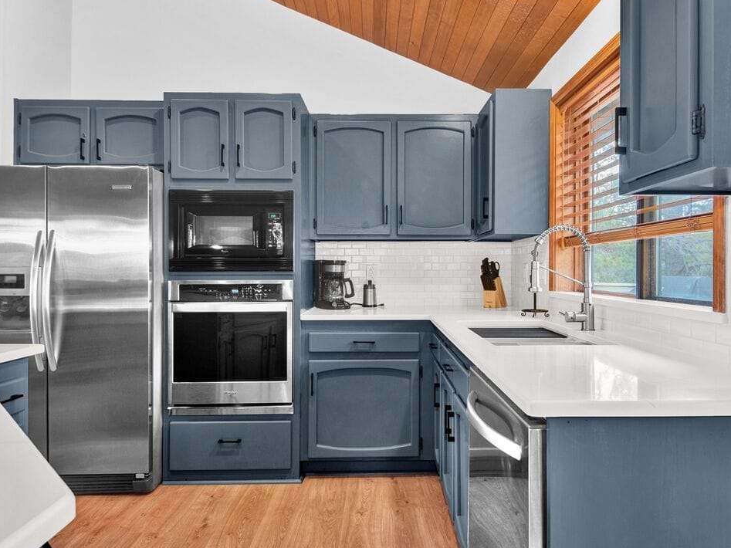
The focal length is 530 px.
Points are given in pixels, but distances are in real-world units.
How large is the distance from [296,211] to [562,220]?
4.71 ft

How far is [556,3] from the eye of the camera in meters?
2.30

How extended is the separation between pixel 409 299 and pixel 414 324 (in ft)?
2.08

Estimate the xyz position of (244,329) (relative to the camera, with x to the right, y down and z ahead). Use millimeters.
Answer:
(-649, 300, 2852)

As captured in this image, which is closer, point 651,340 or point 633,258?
point 651,340

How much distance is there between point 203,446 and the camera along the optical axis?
113 inches

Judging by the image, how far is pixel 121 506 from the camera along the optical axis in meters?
2.64

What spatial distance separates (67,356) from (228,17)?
245cm

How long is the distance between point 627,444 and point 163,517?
2202 mm

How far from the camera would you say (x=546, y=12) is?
2407mm

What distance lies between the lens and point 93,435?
2.78 meters

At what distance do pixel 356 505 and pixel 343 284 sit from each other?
1278 mm

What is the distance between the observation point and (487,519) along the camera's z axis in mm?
1439

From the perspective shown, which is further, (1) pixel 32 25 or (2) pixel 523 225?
(1) pixel 32 25

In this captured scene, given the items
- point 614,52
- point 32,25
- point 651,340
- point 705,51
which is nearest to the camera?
point 705,51

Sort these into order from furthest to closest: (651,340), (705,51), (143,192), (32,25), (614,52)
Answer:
(32,25) > (143,192) > (614,52) > (651,340) > (705,51)

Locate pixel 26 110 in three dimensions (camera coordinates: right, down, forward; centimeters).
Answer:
(-194, -94, 306)

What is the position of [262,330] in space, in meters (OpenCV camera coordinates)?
(-0.55, 0.30, 2.85)

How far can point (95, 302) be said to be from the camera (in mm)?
2740

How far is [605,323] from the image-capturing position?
7.03 feet

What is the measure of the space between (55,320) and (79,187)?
2.27ft

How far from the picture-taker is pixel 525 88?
316 centimetres

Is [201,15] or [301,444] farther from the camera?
[201,15]
